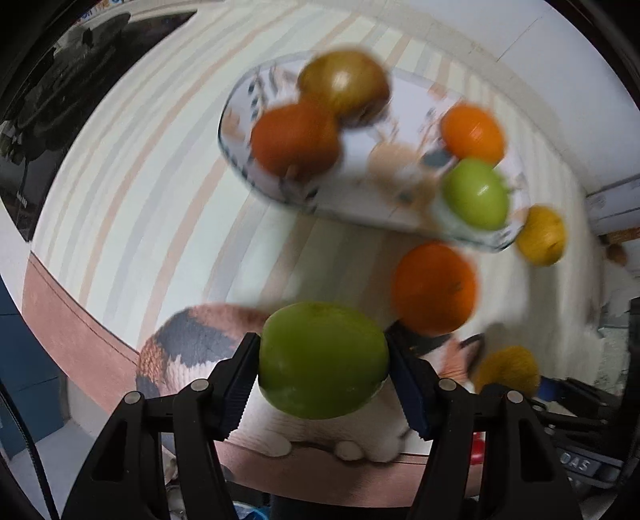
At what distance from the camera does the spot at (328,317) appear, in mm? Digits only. 94
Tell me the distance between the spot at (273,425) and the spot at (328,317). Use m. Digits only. 0.122
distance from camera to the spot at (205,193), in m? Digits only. 0.163
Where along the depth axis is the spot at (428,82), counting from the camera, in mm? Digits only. 204
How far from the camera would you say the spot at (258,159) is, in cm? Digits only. 12.8
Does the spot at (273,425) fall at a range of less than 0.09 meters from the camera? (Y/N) N
